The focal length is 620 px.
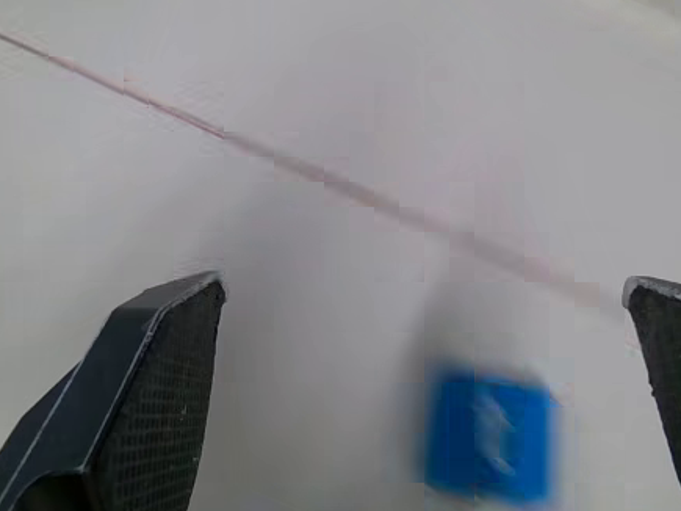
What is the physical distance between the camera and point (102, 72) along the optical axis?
0.205 metres

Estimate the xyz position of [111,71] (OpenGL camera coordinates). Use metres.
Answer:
(-0.078, 0.063, -0.206)

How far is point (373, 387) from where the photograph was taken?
0.149 m

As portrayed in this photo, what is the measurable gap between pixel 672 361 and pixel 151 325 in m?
0.072

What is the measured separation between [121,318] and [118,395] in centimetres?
1.4

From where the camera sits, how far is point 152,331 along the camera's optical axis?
71mm

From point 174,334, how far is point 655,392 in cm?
7.3

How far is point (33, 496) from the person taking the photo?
0.181ft

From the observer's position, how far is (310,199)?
0.186 meters

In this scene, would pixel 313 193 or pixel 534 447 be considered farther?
pixel 313 193

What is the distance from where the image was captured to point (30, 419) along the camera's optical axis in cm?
6.0

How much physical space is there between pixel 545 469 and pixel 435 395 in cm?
3.0

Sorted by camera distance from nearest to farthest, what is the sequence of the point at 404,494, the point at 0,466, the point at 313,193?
the point at 0,466 → the point at 404,494 → the point at 313,193

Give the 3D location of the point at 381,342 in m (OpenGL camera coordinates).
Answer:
(0.010, -0.022, -0.158)

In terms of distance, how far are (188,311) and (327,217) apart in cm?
10.3

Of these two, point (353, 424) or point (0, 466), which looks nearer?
point (0, 466)

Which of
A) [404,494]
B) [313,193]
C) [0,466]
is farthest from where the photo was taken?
[313,193]

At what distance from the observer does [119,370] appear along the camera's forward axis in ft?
0.213

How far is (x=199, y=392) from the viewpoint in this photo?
8.8cm

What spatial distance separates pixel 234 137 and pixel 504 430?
11.9 centimetres

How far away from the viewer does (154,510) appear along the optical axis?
0.069 meters

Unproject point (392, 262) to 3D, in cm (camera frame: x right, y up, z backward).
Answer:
(1.4, -0.2, -17.6)
